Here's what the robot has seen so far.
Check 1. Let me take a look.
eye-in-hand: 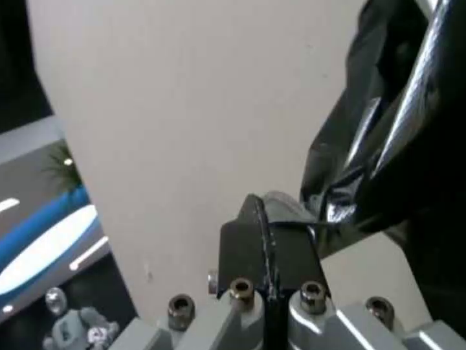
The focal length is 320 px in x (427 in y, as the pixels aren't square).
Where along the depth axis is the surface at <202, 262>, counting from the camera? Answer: Roughly 106.0 centimetres.
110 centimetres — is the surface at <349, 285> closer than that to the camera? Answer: yes
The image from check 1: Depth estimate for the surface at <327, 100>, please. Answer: Close to 50.6 centimetres.
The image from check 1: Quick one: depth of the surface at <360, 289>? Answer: The camera is 57.7 centimetres from the surface at <360, 289>.
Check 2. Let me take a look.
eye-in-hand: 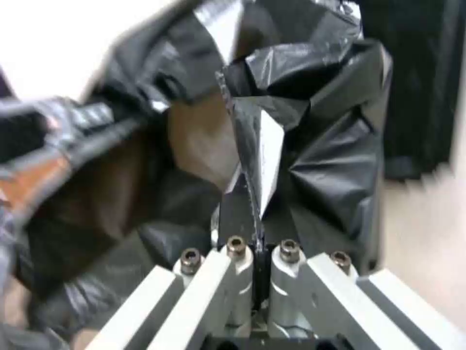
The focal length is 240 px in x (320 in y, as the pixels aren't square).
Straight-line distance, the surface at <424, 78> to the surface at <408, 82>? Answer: I get 1.8 centimetres.
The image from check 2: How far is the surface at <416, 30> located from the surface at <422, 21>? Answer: That's roughly 0.9 centimetres.
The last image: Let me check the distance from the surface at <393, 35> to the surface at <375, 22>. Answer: roughly 2.8 centimetres
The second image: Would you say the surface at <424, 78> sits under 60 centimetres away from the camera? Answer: yes
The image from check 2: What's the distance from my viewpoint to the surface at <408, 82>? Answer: Approximately 33.3 centimetres.
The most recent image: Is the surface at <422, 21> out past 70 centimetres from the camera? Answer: no
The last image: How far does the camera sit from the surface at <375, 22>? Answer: The camera is 32.3 centimetres from the surface at <375, 22>.
